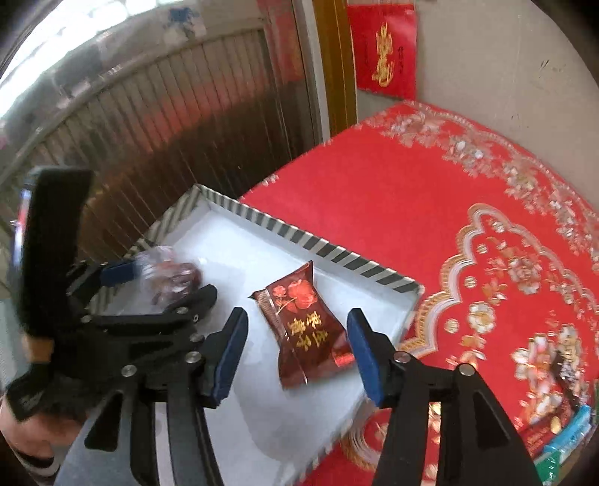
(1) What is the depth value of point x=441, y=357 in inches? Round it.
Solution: Around 5 inches
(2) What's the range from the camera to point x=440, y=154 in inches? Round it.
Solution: Around 10 inches
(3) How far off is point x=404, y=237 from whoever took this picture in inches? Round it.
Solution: Around 7 inches
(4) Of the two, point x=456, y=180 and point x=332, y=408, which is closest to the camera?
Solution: Point x=332, y=408
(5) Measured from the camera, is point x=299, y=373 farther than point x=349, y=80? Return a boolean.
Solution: False
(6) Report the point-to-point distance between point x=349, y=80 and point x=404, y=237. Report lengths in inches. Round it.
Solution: Around 21 inches
